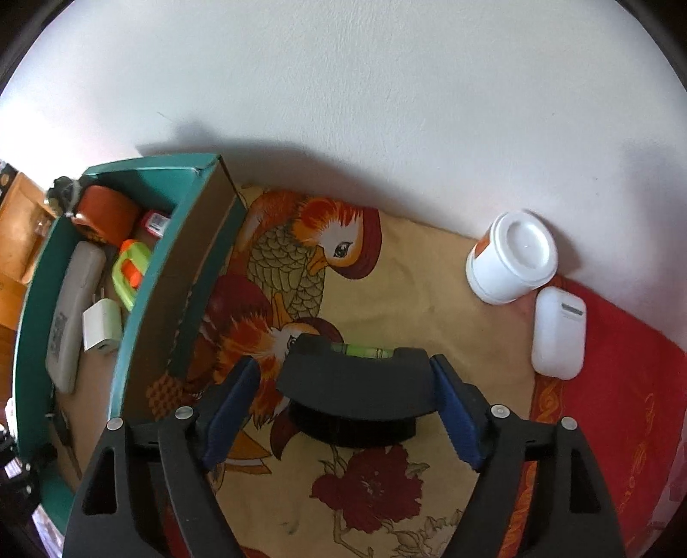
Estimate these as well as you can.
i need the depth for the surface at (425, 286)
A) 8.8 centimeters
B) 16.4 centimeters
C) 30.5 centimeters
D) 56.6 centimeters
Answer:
B
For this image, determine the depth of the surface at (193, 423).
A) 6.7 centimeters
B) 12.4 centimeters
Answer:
A
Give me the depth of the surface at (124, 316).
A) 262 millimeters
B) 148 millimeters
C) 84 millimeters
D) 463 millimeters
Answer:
B
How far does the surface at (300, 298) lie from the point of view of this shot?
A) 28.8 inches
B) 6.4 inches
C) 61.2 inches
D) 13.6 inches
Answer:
B
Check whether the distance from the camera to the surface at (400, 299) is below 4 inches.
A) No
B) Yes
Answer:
A
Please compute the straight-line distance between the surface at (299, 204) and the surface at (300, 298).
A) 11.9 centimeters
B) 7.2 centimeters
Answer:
B
